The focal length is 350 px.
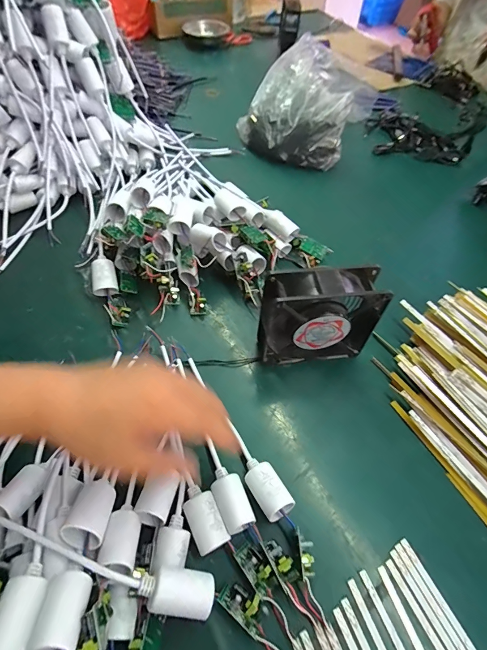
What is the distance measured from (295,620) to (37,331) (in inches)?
15.68

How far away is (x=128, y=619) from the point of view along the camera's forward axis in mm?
259

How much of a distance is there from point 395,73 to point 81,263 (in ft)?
3.05

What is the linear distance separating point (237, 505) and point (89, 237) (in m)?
0.42

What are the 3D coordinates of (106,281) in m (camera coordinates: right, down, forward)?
(-0.174, -0.055, 0.448)

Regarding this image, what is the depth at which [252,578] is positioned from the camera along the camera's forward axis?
28.8cm

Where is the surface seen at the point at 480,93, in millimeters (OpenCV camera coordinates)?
(574, -560, 854)

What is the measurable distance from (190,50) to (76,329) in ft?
3.17

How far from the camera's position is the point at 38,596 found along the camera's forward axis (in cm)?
23.4

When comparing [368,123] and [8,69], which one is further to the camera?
[368,123]

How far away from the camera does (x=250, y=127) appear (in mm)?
675

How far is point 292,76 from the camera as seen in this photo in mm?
680

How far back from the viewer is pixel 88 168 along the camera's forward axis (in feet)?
1.86

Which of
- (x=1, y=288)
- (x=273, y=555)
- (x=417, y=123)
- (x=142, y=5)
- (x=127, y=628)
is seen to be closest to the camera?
(x=127, y=628)

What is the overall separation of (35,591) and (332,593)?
22.7cm

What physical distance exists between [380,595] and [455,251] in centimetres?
50.8

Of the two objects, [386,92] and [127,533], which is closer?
[127,533]

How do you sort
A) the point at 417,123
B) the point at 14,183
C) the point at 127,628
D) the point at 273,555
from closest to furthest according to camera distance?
the point at 127,628
the point at 273,555
the point at 14,183
the point at 417,123

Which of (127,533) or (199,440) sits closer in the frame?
(127,533)

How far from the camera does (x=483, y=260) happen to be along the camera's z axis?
0.56 meters

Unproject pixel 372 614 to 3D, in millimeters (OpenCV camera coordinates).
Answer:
(104, 234, 285)

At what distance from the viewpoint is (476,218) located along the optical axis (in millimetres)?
609

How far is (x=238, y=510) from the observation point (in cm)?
30.3
